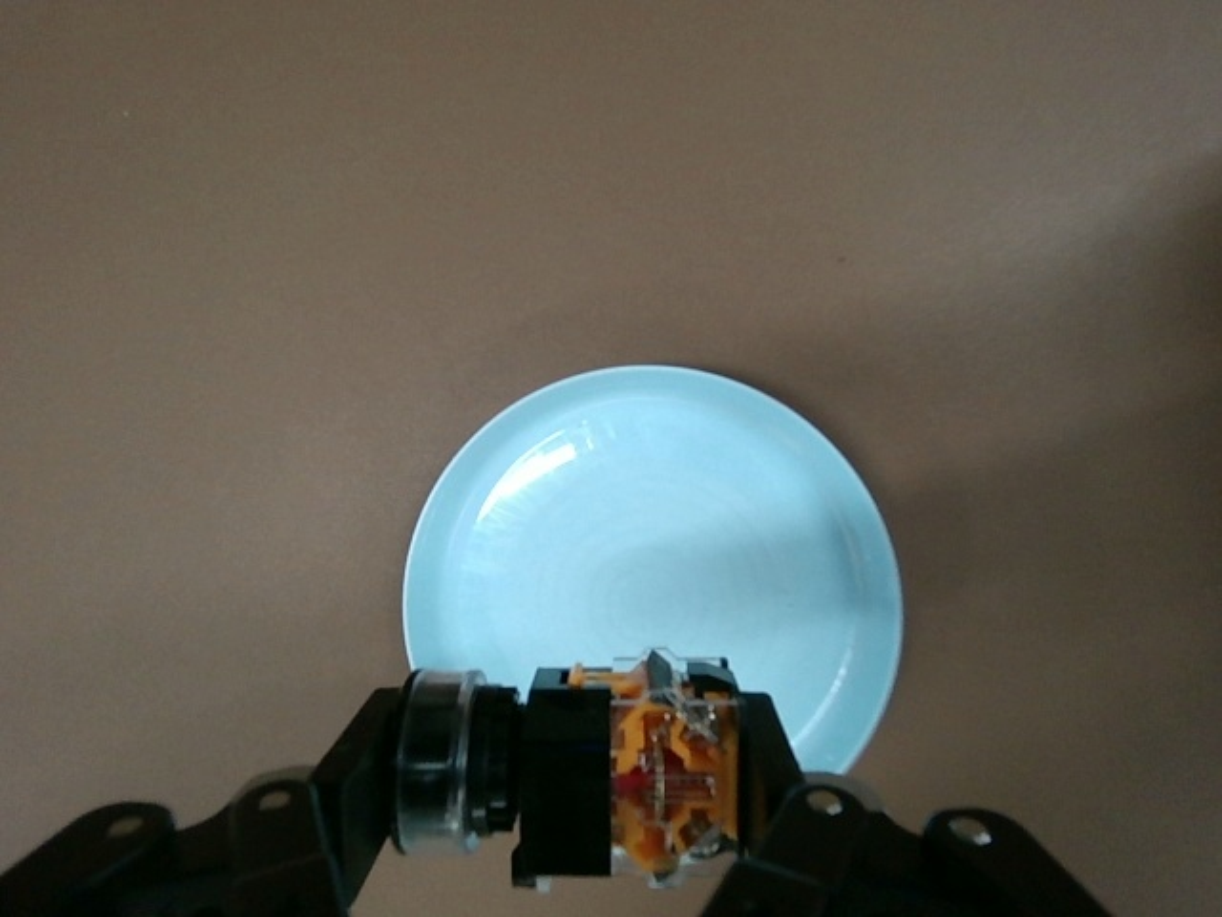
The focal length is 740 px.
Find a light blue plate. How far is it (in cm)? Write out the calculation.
Position in the image: (642, 507)
Edge pixels: (436, 486), (899, 608)
Apparent size = √((899 - 436)² + (608 - 486)²) = 479 px
True size ≈ 17.7 cm
Distance from the camera = focal length · true size / apparent size = 740 · 17.7 / 479 = 27.3 cm
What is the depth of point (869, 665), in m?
0.27
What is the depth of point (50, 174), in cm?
30.6
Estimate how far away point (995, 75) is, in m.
0.27
